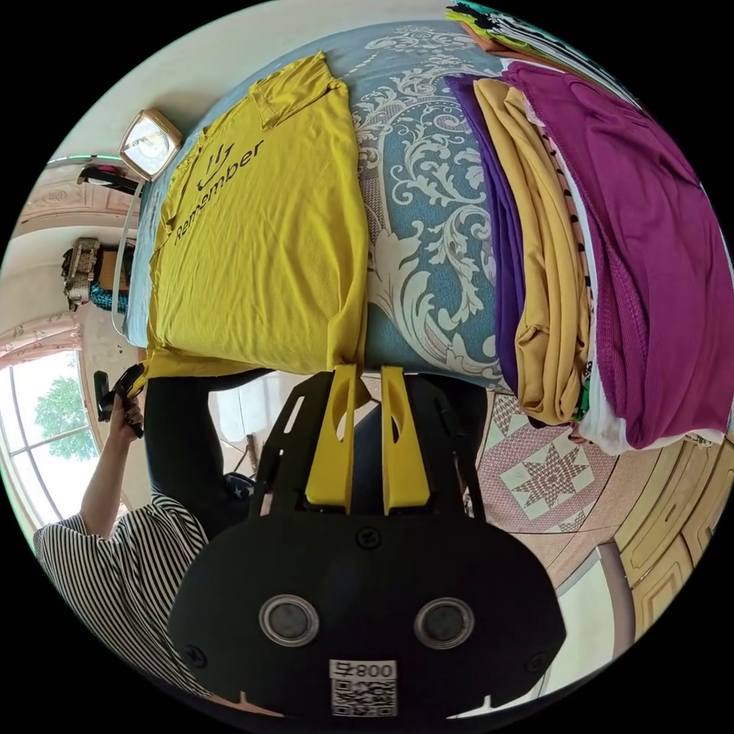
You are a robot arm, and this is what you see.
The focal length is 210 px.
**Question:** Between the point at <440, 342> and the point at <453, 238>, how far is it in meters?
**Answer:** 0.085

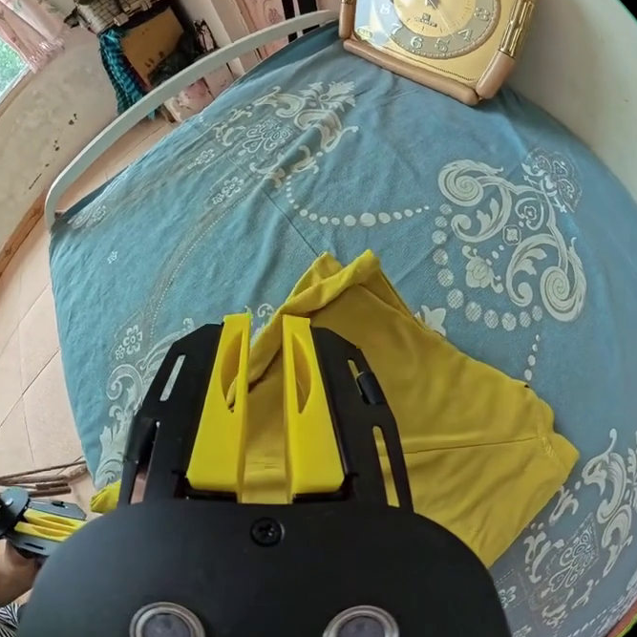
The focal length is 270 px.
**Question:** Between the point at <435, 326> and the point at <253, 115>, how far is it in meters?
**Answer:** 0.483

